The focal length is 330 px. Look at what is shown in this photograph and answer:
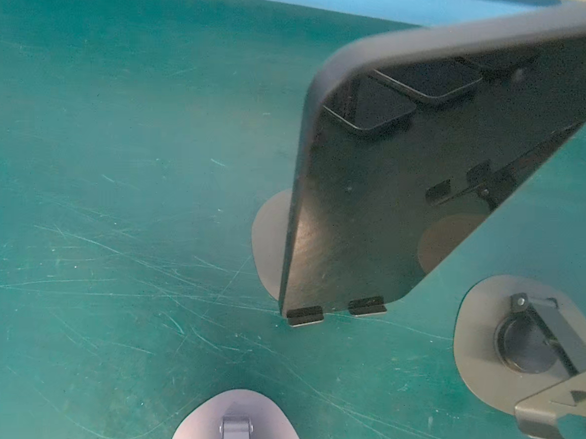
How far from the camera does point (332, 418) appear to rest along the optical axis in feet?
0.65

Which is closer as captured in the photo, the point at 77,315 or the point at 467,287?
the point at 77,315

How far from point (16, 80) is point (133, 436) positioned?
26.8cm

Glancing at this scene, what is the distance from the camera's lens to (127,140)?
24.3cm

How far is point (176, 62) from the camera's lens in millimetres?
270

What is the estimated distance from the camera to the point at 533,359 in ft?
0.74

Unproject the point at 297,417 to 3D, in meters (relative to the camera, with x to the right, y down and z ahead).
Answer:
(0.003, 0.116, 0.196)

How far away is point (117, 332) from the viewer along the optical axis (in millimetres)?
197

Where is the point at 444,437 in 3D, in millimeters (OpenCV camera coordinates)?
(92, 125, 205)

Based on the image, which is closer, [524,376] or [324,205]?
[324,205]

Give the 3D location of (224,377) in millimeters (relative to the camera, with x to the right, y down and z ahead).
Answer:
(-44, 95, 197)

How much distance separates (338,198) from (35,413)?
0.736 feet

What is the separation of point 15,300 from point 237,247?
157 mm

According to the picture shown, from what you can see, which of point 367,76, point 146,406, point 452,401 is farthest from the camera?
point 452,401

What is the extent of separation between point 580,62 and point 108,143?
0.822 ft

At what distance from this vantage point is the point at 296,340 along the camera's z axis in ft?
0.69

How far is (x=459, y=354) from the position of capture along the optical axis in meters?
0.22

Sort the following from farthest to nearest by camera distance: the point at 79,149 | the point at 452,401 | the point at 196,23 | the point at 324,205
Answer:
1. the point at 196,23
2. the point at 79,149
3. the point at 452,401
4. the point at 324,205

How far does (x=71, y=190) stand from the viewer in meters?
0.23

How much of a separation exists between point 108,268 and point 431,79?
21.0cm

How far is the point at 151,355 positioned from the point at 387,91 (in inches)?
7.60

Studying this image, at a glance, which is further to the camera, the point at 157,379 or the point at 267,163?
the point at 267,163

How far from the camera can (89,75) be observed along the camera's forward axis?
257 mm
